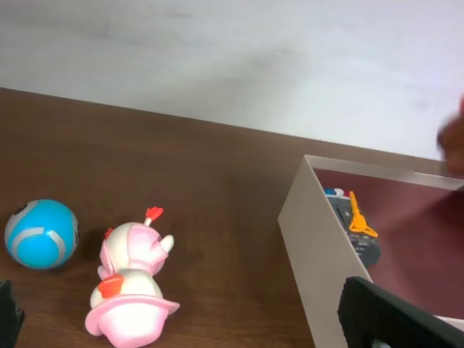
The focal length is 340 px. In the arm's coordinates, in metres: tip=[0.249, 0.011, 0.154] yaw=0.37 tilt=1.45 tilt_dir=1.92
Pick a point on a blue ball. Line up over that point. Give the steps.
Blue ball: at (42, 225)
Going straight down, the gripper lands: below the picture
Gap right in the picture ≈ -0.095 m
Gap up in the picture ≈ 0.141 m
Picture right, in the arm's axes = (cos(yaw), sin(yaw)) = (cos(0.37), sin(0.37)) = (0.932, 0.362)
Picture up, in the arm's axes = (-sin(yaw), cos(yaw)) = (-0.362, 0.932)
Move = gap right * picture right + gap up * picture up = -0.095 * (0.932, 0.362) + 0.141 * (-0.362, 0.932) = (-0.140, 0.097) m
New position = tip + move = (0.249, 0.011) + (-0.140, 0.097) = (0.109, 0.108) m
Distance to move = sqrt((-0.140)^2 + 0.097^2) = 0.170 m
Already lined up (within 0.02 m)? 0.170 >= 0.02, so no
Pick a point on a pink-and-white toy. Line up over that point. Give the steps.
Pink-and-white toy: at (131, 311)
Going straight down, the gripper lands: below the picture
Gap right in the picture ≈ -0.015 m
Gap up in the picture ≈ 0.080 m
Picture right, in the arm's axes = (cos(yaw), sin(yaw)) = (cos(0.37), sin(0.37)) = (0.932, 0.362)
Picture up, in the arm's axes = (-sin(yaw), cos(yaw)) = (-0.362, 0.932)
Move = gap right * picture right + gap up * picture up = -0.015 * (0.932, 0.362) + 0.080 * (-0.362, 0.932) = (-0.043, 0.069) m
New position = tip + move = (0.249, 0.011) + (-0.043, 0.069) = (0.206, 0.080) m
Distance to move = sqrt((-0.043)^2 + 0.069^2) = 0.081 m
Already lined up (within 0.02 m)? 0.081 >= 0.02, so no
